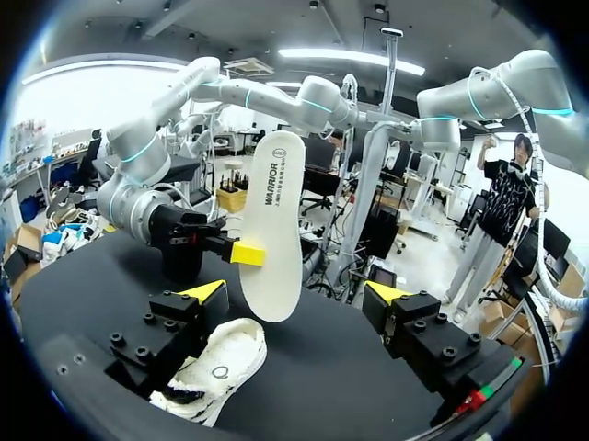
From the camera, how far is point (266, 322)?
305 mm

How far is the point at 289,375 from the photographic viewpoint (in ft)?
0.716

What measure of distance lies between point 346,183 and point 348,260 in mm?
608

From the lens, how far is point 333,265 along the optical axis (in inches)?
49.42

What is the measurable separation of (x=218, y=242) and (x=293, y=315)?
0.207 meters

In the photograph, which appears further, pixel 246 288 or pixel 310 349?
pixel 310 349

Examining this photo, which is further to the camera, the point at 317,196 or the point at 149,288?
the point at 317,196

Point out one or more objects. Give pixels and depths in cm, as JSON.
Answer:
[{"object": "shoe", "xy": [210, 369], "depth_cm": 19.3}, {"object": "insole", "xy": [272, 229], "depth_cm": 23.5}]

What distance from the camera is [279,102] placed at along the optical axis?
1.652ft

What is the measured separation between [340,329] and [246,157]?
234.22 inches

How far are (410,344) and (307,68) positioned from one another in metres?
5.491

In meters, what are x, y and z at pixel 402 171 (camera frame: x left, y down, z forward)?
(-0.575, -0.241, 0.926)

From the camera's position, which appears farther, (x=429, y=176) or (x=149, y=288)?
(x=429, y=176)

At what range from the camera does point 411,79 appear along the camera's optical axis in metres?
2.851

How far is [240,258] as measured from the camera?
22.5 centimetres

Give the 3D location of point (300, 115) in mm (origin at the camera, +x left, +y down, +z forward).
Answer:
(-12, -301, 529)

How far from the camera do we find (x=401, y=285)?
5.152 feet

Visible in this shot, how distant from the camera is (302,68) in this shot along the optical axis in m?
4.011
